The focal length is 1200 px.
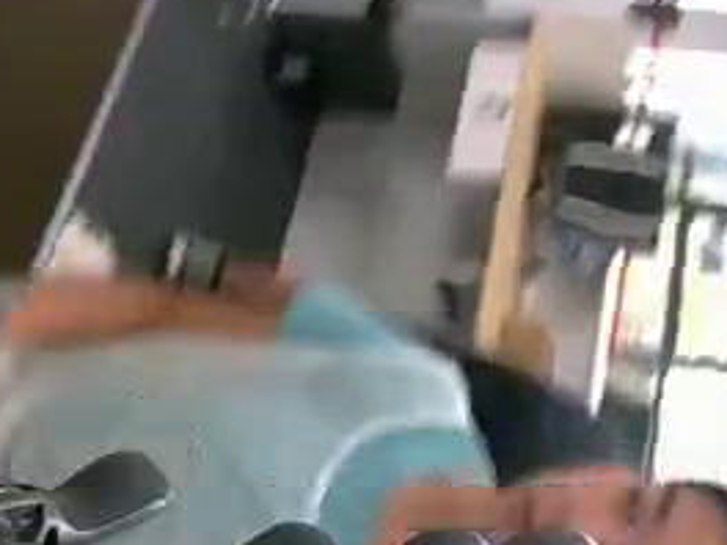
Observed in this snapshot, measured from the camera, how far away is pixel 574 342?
3.217m

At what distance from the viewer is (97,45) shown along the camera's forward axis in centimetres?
39.6

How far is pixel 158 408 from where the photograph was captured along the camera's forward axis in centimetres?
99.0

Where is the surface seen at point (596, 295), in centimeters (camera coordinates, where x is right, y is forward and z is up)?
(60.8, 318.8, -5.9)

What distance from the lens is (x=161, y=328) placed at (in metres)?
1.040

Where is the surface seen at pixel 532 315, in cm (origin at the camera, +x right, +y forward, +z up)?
(44.9, 324.3, -11.2)

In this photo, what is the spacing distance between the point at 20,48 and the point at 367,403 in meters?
0.589

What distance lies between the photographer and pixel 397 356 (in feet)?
3.246

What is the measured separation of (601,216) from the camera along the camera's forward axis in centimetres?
313.5

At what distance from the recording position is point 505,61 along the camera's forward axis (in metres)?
2.967

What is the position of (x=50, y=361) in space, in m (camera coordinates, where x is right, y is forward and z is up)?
(-0.273, 1.028, -0.077)

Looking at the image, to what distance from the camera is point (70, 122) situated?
1.255 feet

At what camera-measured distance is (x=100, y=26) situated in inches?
15.76
